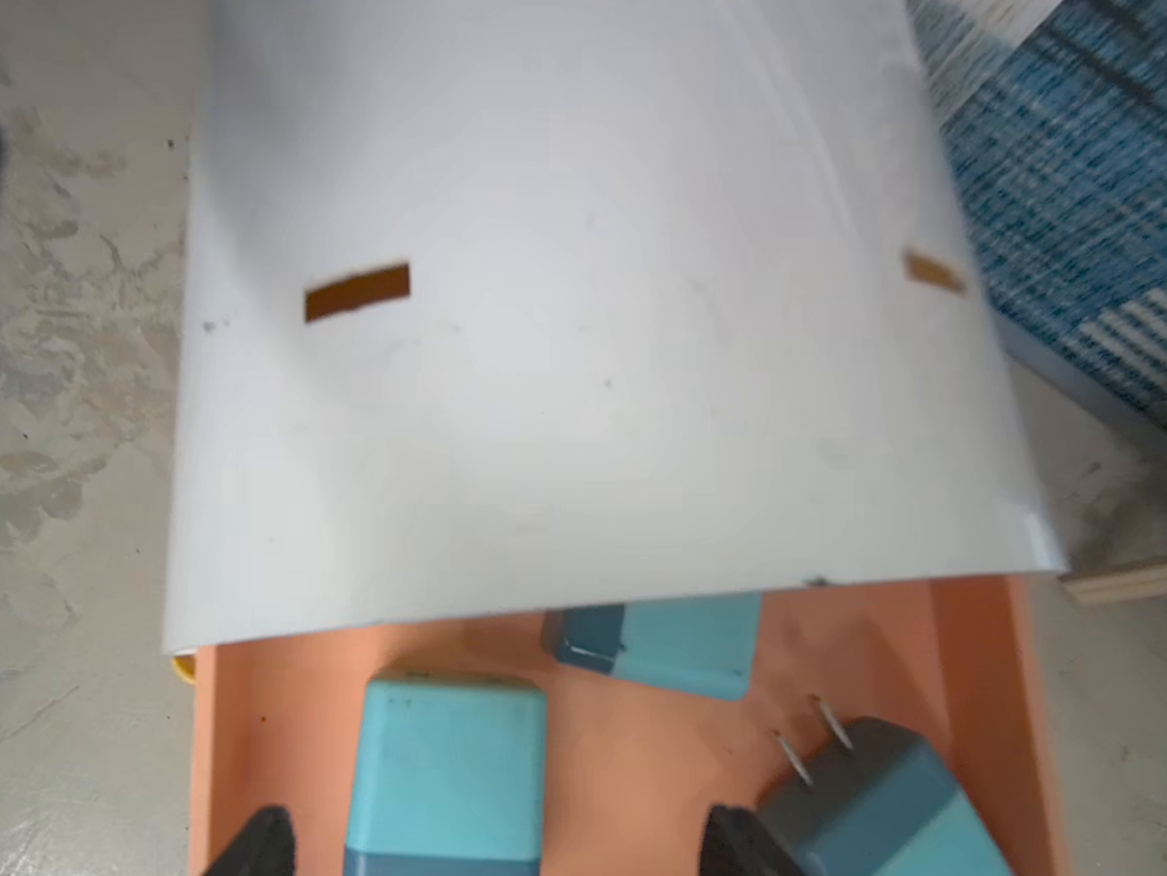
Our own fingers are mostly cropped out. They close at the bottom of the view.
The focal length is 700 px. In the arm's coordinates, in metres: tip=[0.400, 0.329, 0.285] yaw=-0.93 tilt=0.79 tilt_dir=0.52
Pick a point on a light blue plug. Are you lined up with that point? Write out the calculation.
Light blue plug: pixel (447, 778)
Spot straight below the gripper: (476, 802)
Error right in the picture ≈ -0.006 m
Error up in the picture ≈ 0.005 m
Picture right, in the arm's axes = (cos(yaw), sin(yaw)) = (cos(-0.93), sin(-0.93)) = (0.598, -0.802)
Picture up, in the arm's axes = (-sin(yaw), cos(yaw)) = (0.802, 0.598)
Move = error right × picture right + error up × picture up = -0.006 × (0.598, -0.802) + 0.005 × (0.802, 0.598) = (0.000, 0.008) m
Target = tip + move = (0.400, 0.329) + (0.000, 0.008) = (0.400, 0.337) m
Distance to move = √(0.000² + 0.008²) = 0.008 m
Lined up (within 0.02 m)? 0.008 < 0.02, so yes
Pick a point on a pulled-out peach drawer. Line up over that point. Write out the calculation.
Pulled-out peach drawer: pixel (641, 788)
Spot straight below the gripper: (476, 802)
Error right in the picture ≈ 0.043 m
Error up in the picture ≈ 0.001 m
Picture right, in the arm's axes = (cos(yaw), sin(yaw)) = (cos(-0.93), sin(-0.93)) = (0.598, -0.802)
Picture up, in the arm's axes = (-sin(yaw), cos(yaw)) = (0.802, 0.598)
Move = error right × picture right + error up × picture up = 0.043 × (0.598, -0.802) + 0.001 × (0.802, 0.598) = (0.027, -0.034) m
Target = tip + move = (0.400, 0.329) + (0.027, -0.034) = (0.427, 0.295) m
Distance to move = √(0.027² + (-0.034)²) = 0.043 m
Lined up to begin with (within 0.02 m)? 0.043 ≥ 0.02, so no
